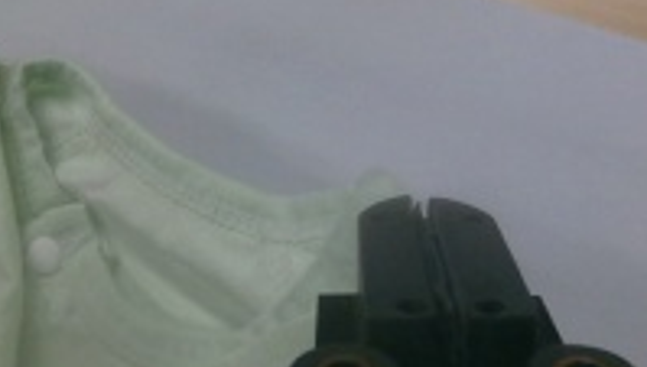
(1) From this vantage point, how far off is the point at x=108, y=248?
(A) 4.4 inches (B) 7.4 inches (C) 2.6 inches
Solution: B
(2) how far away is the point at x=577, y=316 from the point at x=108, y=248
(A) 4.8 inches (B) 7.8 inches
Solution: A
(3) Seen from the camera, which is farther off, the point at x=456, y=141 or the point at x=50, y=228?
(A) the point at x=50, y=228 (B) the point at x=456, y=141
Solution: B
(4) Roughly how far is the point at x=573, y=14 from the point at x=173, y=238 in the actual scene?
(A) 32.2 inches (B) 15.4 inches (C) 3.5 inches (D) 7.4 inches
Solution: D
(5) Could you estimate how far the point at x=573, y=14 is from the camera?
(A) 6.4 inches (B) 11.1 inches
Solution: B
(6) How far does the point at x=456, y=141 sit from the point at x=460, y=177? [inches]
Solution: 0.6 inches.
